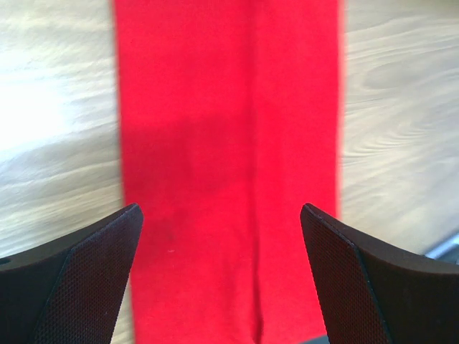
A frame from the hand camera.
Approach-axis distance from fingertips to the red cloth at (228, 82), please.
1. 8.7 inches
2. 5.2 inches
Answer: 2
